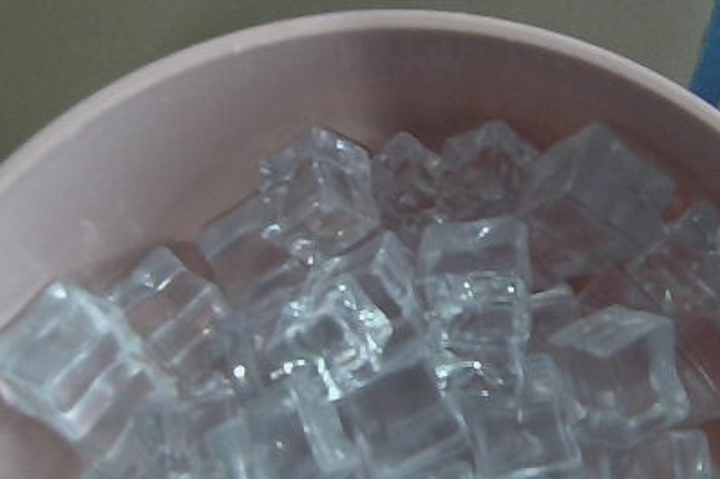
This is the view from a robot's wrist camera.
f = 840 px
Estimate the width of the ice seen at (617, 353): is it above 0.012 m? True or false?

true

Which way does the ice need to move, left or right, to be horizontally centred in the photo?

left

